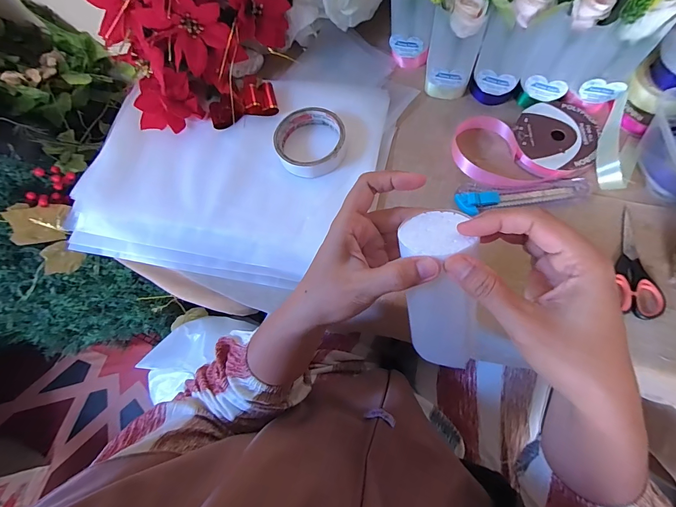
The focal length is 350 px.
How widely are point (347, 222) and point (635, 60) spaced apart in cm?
37.5

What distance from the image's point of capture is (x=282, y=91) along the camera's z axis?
0.469m

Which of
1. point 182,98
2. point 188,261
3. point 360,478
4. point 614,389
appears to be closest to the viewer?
point 614,389

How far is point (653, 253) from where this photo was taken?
1.163 ft

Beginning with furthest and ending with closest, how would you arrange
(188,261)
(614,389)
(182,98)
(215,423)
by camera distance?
(182,98), (188,261), (215,423), (614,389)

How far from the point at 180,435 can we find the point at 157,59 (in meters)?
0.473

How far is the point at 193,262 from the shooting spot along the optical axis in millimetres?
406

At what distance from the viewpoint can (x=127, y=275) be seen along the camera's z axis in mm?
788

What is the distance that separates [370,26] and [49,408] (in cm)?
118.5

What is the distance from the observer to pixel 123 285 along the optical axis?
792 millimetres

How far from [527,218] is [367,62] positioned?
1.251 ft

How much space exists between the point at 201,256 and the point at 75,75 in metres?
0.884

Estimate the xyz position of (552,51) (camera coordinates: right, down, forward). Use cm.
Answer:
(23.5, -22.1, 38.0)

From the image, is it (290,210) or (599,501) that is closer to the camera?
(599,501)

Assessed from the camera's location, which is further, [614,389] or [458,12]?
[458,12]

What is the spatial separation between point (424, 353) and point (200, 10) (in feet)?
1.499

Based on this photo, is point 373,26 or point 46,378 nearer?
point 373,26

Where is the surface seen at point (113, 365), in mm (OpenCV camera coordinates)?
(-614, 308, 949)

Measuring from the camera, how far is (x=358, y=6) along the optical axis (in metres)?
0.441

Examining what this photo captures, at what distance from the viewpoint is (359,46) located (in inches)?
19.25

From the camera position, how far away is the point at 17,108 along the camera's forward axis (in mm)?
824

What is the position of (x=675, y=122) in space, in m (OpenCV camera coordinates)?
(0.374, -0.145, 0.383)

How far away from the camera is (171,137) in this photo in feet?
1.539
